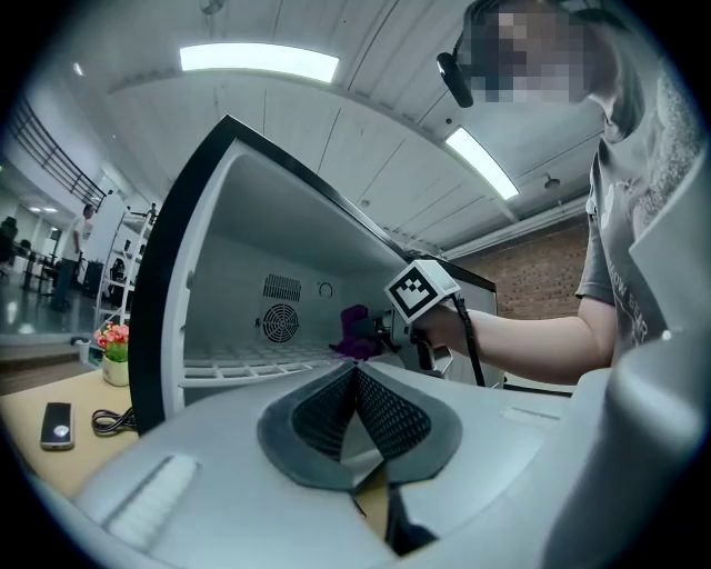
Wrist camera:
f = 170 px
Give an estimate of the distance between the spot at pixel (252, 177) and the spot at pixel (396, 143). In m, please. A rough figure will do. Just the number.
1.98
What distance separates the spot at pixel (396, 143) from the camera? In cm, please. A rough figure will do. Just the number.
146
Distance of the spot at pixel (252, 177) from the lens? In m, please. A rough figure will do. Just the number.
0.13
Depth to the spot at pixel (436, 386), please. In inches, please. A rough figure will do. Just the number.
3
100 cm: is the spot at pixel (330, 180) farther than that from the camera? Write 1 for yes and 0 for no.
1
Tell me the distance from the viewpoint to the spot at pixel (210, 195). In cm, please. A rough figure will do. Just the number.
9
